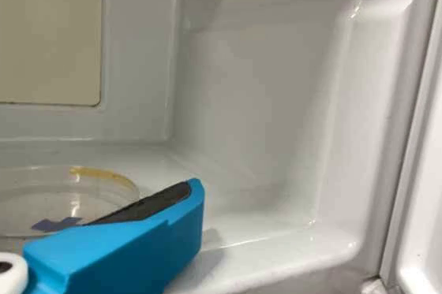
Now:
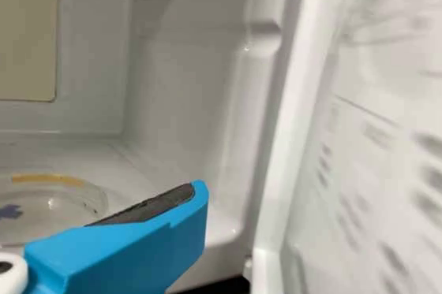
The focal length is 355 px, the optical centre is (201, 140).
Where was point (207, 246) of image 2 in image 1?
[318, 268]
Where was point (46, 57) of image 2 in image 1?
[88, 56]
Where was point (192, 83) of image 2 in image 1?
[269, 68]
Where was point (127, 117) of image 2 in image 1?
[177, 119]
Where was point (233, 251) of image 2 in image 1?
[348, 273]
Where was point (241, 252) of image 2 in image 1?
[357, 275]
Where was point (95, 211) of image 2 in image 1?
hidden
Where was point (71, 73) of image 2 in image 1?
[115, 73]
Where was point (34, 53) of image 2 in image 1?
[75, 51]
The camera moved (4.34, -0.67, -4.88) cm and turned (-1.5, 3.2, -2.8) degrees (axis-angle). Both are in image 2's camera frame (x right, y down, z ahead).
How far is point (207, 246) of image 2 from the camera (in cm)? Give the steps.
Same point in image 1: (318, 268)
Lens distortion: small
Corrected for the turn = (318, 268) rotated by (1.5, -3.2, 2.8) degrees = (289, 261)
Disparity in x = 289 - 207 = 82 px
Pixels from centre = 289 - 201 = 88 px
Depth = (focal length × move right - pixels from centre × move ahead) / disparity = (355 × 4.34 - 88 × (-4.88)) / 82 = (1540.7 - (-429.44)) / 82 = 1970.14 / 82 = 24.0 cm
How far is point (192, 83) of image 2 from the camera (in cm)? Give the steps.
Same point in image 1: (269, 68)
Lens distortion: small
Corrected for the turn = (269, 68) rotated by (1.5, -3.2, 2.8) degrees = (253, 62)
Disparity in x = 253 - 192 = 61 px
Pixels from centre = 253 - 201 = 52 px
Depth = (focal length × move right - pixels from centre × move ahead) / disparity = (355 × 4.34 - 52 × (-4.88)) / 61 = (1540.7 - (-253.76)) / 61 = 1794.46 / 61 = 29.4 cm
